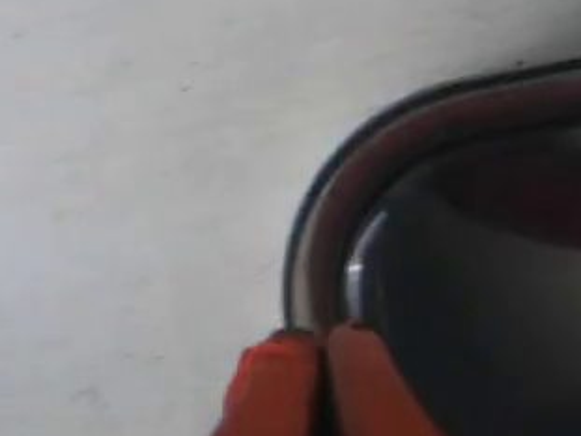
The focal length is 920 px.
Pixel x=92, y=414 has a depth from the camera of 10.0 inches.
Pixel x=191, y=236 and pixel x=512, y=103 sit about 4.0 inches from each other.
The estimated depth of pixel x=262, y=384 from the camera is 4.0 inches.
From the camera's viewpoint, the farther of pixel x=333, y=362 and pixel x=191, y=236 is pixel x=191, y=236.
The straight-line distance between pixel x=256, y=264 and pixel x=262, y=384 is 5.7 inches.
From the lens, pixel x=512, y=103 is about 6.7 inches away.
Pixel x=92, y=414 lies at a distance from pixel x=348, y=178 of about 4.6 inches.
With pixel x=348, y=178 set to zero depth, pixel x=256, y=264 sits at 2.7 inches.
